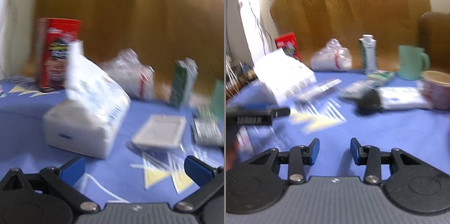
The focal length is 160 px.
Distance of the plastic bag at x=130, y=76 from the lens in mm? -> 393 millimeters
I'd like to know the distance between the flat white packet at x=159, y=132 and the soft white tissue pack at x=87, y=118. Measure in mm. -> 121 millimeters
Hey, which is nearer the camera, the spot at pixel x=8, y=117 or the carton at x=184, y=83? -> The spot at pixel x=8, y=117
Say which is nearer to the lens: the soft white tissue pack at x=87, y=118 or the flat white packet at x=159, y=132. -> The soft white tissue pack
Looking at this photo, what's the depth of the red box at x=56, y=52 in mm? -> 358 millimeters
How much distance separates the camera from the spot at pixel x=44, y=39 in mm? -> 337 millimeters
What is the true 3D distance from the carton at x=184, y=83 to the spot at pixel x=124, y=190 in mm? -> 317 millimeters
